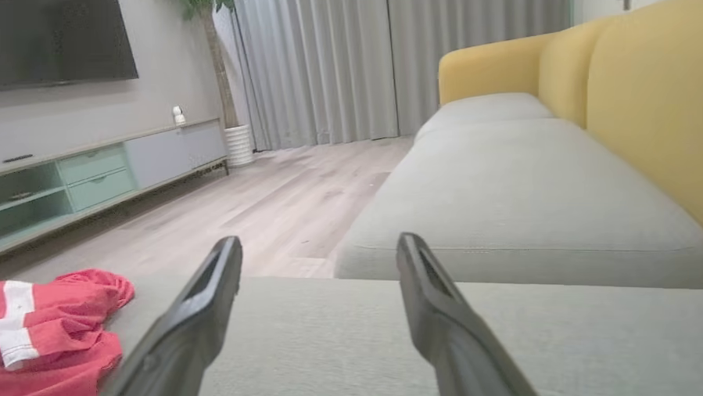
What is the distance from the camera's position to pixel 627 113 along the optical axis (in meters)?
1.010

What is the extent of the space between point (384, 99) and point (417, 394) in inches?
146.45

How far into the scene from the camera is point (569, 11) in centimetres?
324.2

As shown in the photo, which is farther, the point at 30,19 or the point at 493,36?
the point at 493,36

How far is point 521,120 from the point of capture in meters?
1.485

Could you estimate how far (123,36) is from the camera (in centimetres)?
261.6

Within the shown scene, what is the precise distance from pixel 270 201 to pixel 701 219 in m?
1.922

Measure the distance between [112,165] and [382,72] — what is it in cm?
253.6

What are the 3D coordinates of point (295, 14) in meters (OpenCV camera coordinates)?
(-0.556, -1.794, 3.803)

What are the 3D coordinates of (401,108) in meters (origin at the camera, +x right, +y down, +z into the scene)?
(0.472, -0.860, 3.813)

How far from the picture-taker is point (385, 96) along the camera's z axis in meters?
3.814

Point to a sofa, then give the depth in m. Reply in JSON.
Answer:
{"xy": [672, 99], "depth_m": 0.766}

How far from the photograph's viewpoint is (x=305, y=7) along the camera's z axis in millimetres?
3761

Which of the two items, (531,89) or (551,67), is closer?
(551,67)

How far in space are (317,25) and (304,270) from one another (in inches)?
122.52

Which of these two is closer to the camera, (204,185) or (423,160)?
(423,160)

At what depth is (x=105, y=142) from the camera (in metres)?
2.115

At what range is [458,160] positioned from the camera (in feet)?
3.357
